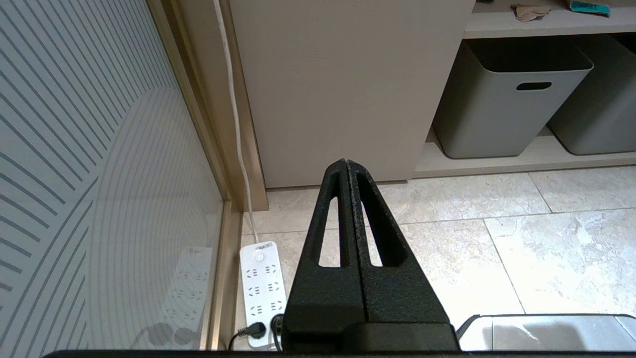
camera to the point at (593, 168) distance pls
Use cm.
About 95.3 cm
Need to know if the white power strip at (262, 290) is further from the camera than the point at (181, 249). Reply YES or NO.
YES
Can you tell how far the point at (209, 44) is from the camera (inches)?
About 19.4 in
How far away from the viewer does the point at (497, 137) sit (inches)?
About 33.3 in
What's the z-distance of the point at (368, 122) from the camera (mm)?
About 713 mm
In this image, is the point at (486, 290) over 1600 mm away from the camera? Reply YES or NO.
NO
